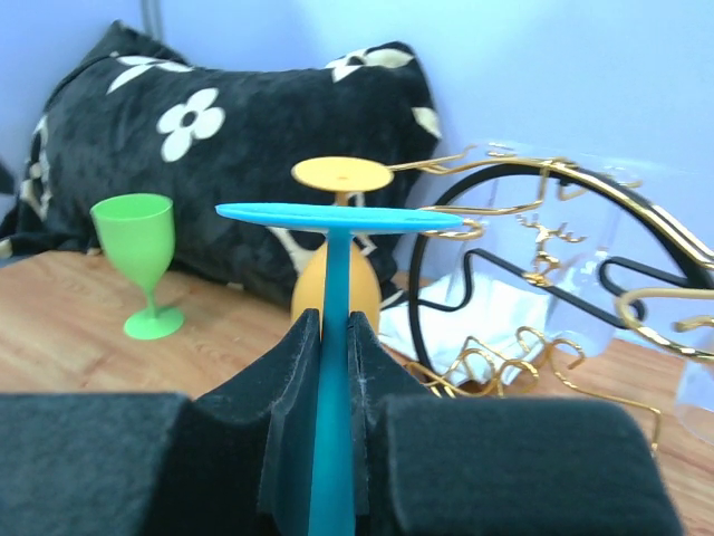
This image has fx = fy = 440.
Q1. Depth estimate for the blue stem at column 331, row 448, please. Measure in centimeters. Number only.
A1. 12.1

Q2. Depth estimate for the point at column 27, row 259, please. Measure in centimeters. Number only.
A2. 70.1

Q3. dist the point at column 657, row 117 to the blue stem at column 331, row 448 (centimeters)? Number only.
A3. 60.7

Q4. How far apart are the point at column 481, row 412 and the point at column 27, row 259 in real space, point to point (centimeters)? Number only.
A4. 86.1

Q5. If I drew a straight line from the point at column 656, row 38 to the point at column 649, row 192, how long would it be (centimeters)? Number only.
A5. 18.5

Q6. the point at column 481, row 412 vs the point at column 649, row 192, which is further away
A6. point at column 649, row 192

